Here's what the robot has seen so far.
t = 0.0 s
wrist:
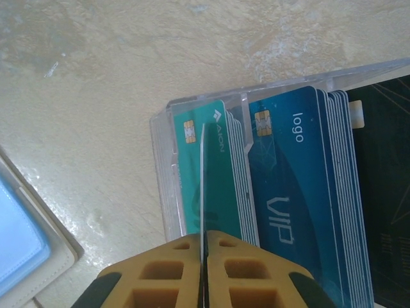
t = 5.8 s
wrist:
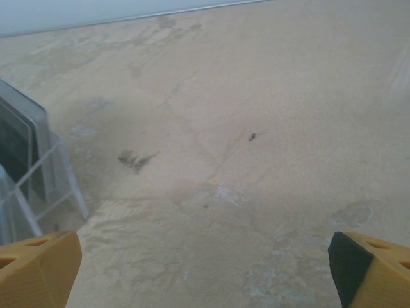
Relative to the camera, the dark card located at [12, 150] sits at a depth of 0.151 meters.
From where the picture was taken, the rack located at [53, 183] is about 0.154 meters away.
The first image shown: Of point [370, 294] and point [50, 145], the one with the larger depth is point [50, 145].
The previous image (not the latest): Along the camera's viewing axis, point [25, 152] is 0.159 meters out.
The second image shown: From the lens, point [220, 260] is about 0.150 meters away.
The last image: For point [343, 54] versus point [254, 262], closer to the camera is point [254, 262].
